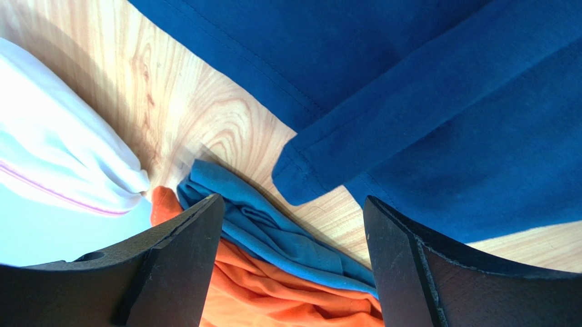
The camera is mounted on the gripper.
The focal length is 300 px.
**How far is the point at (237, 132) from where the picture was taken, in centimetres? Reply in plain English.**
The distance between the lens and the point at (237, 132) is 20.2cm.

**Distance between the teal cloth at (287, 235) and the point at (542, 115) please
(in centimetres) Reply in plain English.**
The distance of the teal cloth at (287, 235) from the point at (542, 115) is about 16.7cm.

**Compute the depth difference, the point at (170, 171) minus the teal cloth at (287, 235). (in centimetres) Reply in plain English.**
Relative to the camera, the point at (170, 171) is deeper than the teal cloth at (287, 235) by 5.8cm.

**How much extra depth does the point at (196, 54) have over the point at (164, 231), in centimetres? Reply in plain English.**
The difference in camera distance, the point at (196, 54) minus the point at (164, 231), is 7.4cm.

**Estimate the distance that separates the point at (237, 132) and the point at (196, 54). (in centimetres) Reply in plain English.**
The real-world distance between the point at (237, 132) and the point at (196, 54) is approximately 5.6cm.

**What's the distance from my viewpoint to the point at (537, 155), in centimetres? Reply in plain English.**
The distance between the lens and the point at (537, 155) is 12.1cm.

